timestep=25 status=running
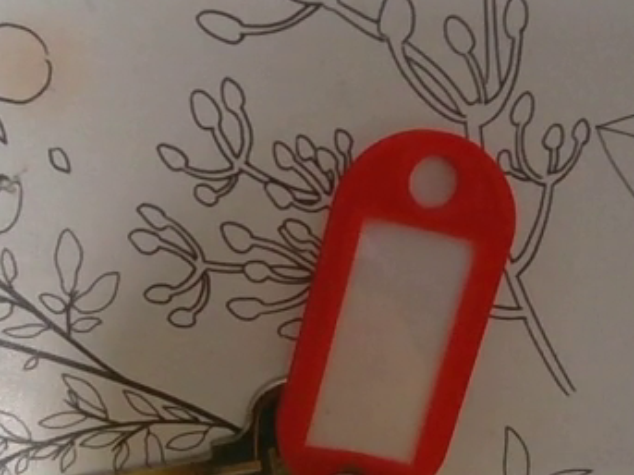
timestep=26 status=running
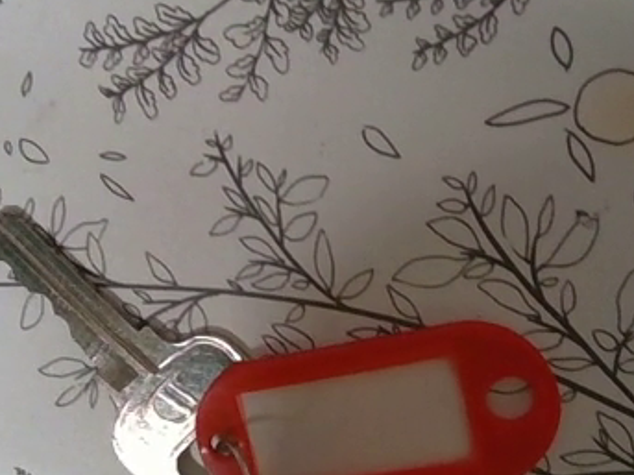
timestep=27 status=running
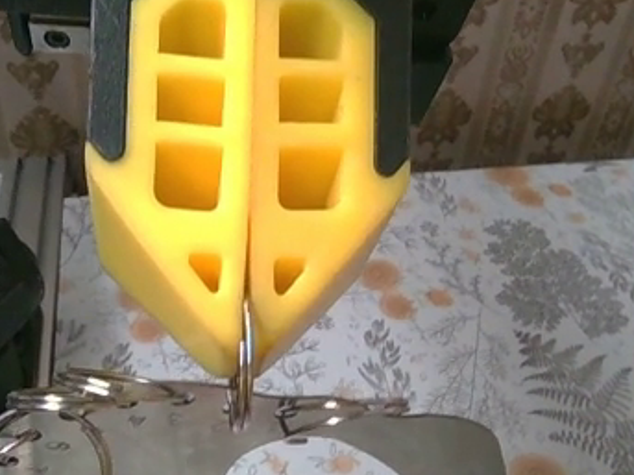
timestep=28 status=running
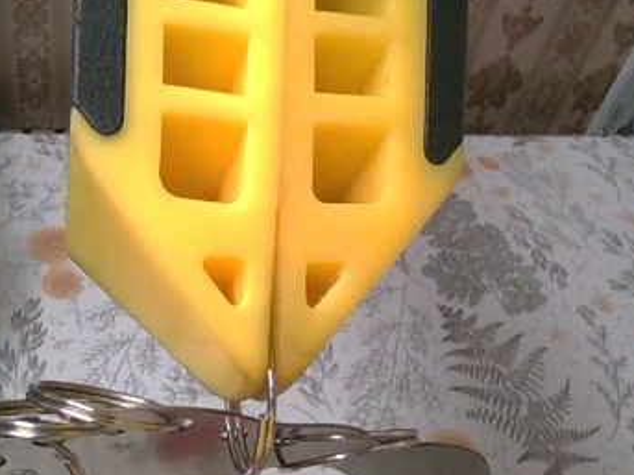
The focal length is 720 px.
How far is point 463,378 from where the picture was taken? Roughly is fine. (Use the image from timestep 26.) about 0.10 metres
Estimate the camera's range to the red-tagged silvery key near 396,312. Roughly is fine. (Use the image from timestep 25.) about 0.09 metres
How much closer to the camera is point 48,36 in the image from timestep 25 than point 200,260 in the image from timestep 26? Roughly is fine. 0.02 metres
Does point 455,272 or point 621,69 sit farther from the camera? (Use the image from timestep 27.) point 621,69
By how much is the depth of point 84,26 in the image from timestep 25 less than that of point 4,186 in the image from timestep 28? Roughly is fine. 0.50 metres
